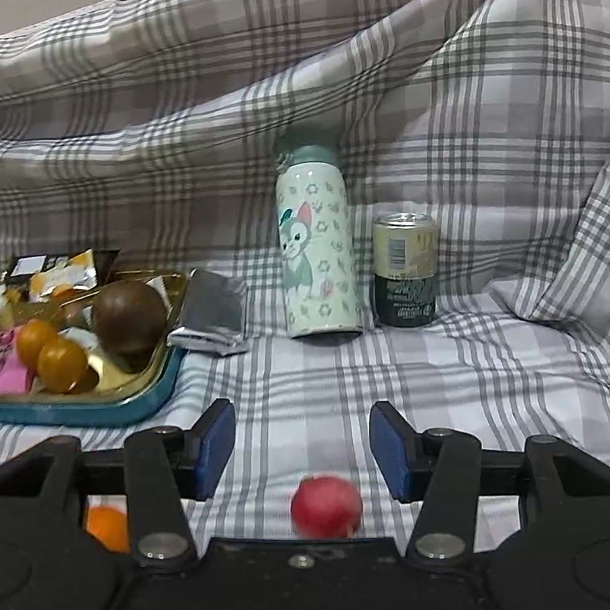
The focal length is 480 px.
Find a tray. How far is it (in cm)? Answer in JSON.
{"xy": [39, 409], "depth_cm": 30.8}
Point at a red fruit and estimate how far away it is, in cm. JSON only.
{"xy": [326, 506], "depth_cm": 22.2}
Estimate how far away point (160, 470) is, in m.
0.079
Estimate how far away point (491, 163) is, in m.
0.382
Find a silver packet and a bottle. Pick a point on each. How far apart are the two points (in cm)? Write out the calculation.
Silver packet: pixel (212, 321), depth ≈ 40.2 cm
Bottle: pixel (319, 253), depth ≈ 39.8 cm
Gap across the image ≈ 10.9 cm
Depth gap = 40.2 - 39.8 = 0.4 cm
Distance = √(gap across the image² + depth gap²) = √(10.9² + 0.4²) = 10.9 cm
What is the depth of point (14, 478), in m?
0.070
